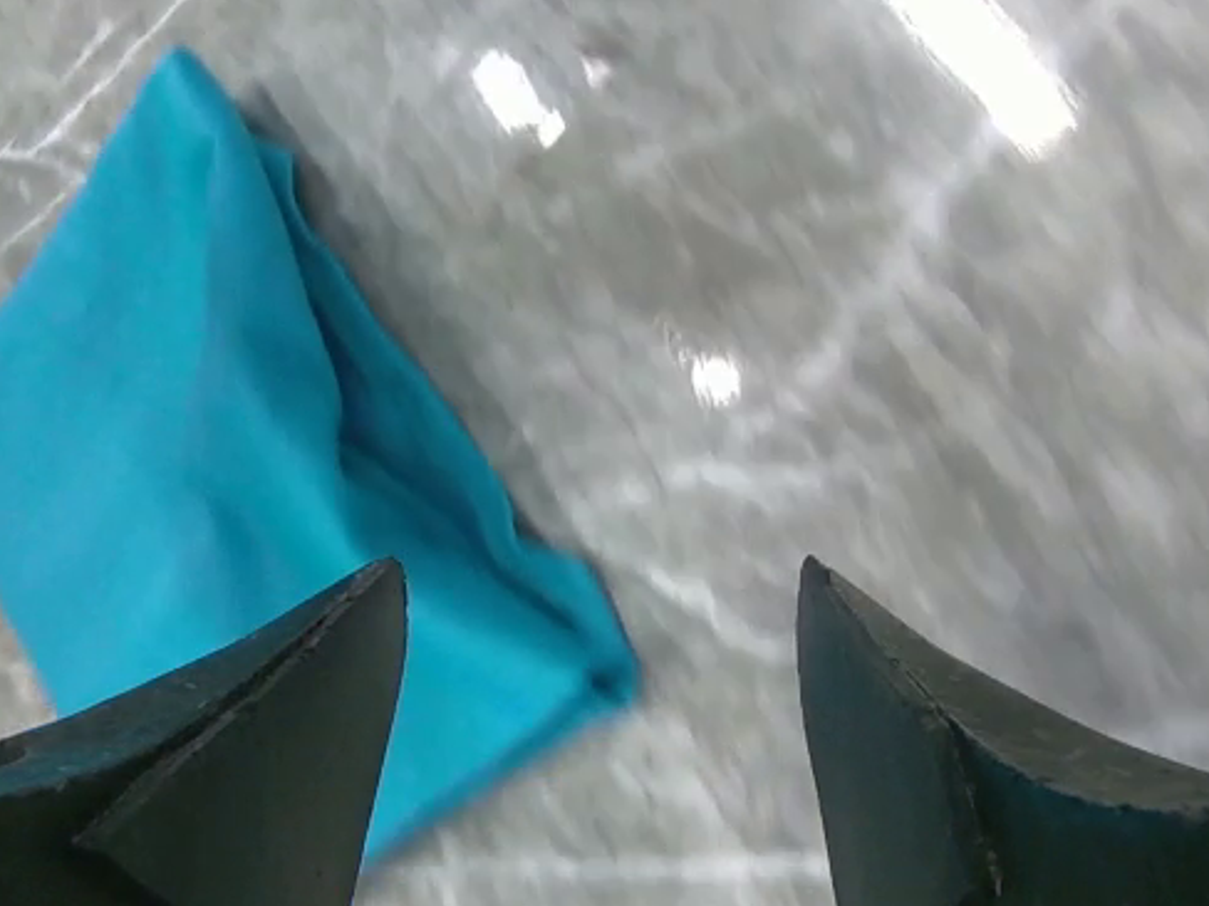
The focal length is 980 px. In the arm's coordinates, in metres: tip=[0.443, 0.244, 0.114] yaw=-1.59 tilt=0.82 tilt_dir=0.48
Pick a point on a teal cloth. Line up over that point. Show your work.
Teal cloth: pixel (184, 431)
Spot straight below the gripper: (797, 477)
Error right in the picture: about -0.169 m
Error up in the picture: about 0.004 m
Picture right, in the arm's axes = (cos(yaw), sin(yaw)) = (cos(-1.59), sin(-1.59)) = (-0.019, -1.000)
Picture up, in the arm's axes = (-sin(yaw), cos(yaw)) = (1.000, -0.019)
Move = error right * picture right + error up * picture up = -0.169 * (-0.019, -1.000) + 0.004 * (1.000, -0.019) = (0.007, 0.169) m
Target = tip + move = (0.443, 0.244) + (0.007, 0.169) = (0.450, 0.413) m
Length of the move = sqrt(0.007^2 + 0.169^2) = 0.169 m
Already lined up (within 0.02 m)? 0.169 >= 0.02, so no
